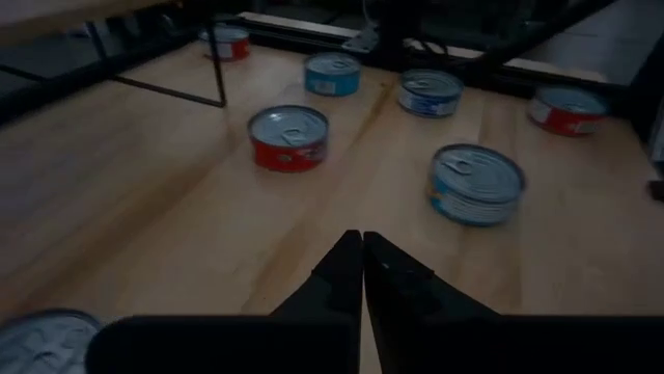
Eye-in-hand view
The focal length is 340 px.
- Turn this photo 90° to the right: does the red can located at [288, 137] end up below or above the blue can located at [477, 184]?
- Above.
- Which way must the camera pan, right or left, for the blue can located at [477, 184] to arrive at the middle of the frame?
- Right.
